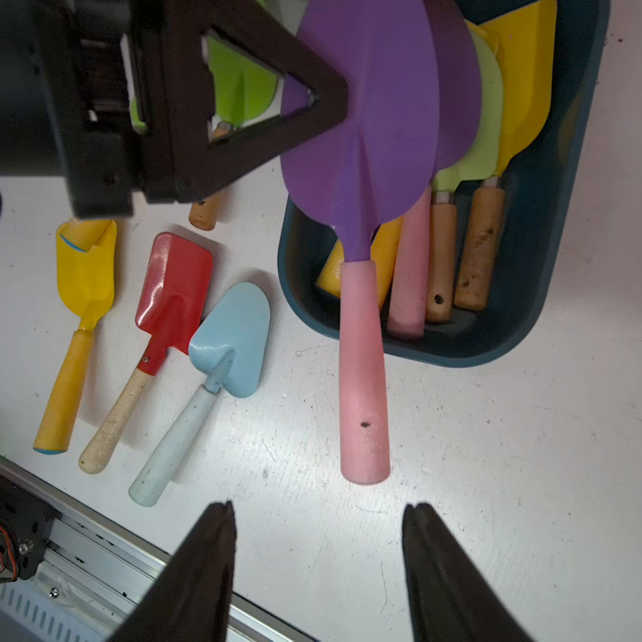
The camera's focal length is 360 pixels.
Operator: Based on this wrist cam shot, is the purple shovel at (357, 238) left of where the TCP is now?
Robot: No.
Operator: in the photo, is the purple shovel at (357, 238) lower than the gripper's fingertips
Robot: No.
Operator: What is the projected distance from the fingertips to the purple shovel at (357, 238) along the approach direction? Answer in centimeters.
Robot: About 11.3 cm.
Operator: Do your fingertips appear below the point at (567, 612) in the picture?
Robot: No.
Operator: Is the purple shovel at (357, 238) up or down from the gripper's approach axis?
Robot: Up.
